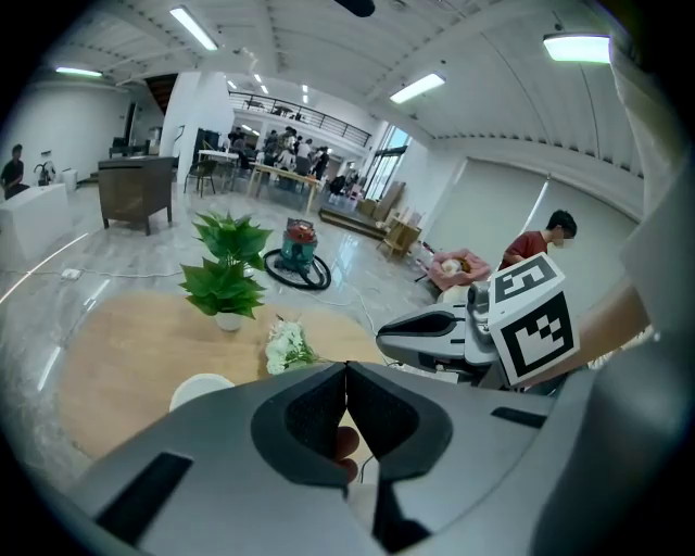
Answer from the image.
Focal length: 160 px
Which is closest to the camera between the spot at x=455, y=187 and the spot at x=304, y=376?
the spot at x=304, y=376
Let me know the depth of the spot at x=480, y=331.
around 0.11 m
what is distance between the spot at x=429, y=198 and the spot at x=304, y=376
around 4.12 m
Give the depth of the spot at x=298, y=304 relative to the camera.
around 1.24 m
Give me the depth of the spot at x=429, y=198.
around 3.21 m
Looking at this photo, is the spot at x=211, y=159 or the spot at x=363, y=212 farther from where the picture was taken?
the spot at x=363, y=212
